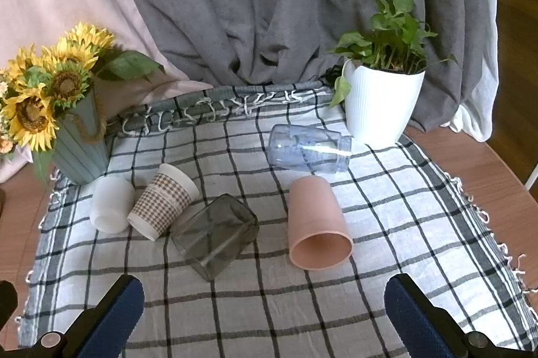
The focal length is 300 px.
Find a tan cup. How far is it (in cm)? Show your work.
Location: (311, 251)
Opposite edges: (318, 176), (321, 269)
Size in the image = sqrt((321 - 318)^2 + (269 - 176)^2) = 93 px
Physical size ≈ 11.9 cm
Distance = focal length * physical size / size in the image = 300 * 11.9 / 93 = 38.4 cm
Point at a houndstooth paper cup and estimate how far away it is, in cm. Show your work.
Location: (169, 192)
Opposite edges: (145, 189), (178, 216)
Size in the image = sqrt((178 - 145)^2 + (216 - 189)^2) = 43 px
Physical size ≈ 5.9 cm
Distance = focal length * physical size / size in the image = 300 * 5.9 / 43 = 41.2 cm
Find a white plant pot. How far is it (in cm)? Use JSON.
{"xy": [380, 101], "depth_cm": 43.3}
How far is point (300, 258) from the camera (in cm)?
35.1
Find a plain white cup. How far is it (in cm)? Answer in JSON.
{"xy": [114, 192], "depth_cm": 39.2}
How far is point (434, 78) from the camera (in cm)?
48.0
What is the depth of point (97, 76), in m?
0.466
